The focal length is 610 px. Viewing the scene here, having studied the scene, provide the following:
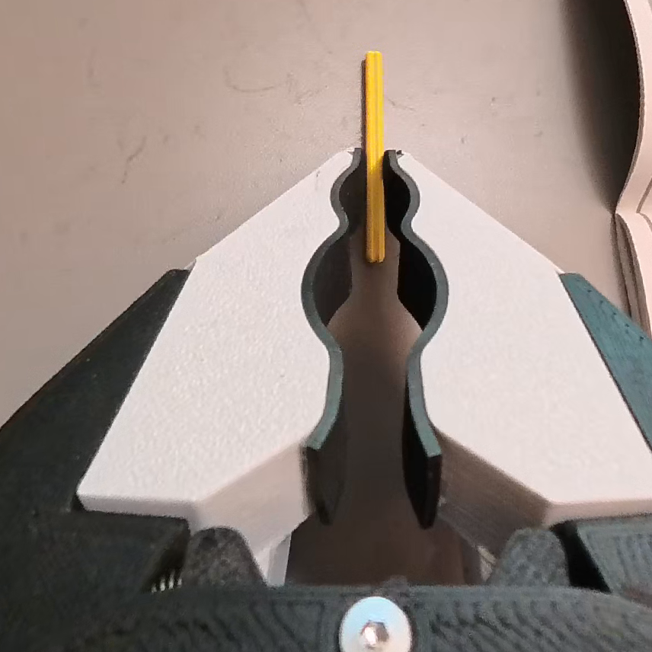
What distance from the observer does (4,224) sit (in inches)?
5.47

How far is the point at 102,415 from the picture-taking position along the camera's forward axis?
0.078 m

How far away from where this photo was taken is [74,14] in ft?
0.472

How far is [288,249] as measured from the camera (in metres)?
0.099

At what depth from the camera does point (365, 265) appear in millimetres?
149

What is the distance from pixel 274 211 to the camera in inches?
4.22

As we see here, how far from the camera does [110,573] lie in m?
0.065
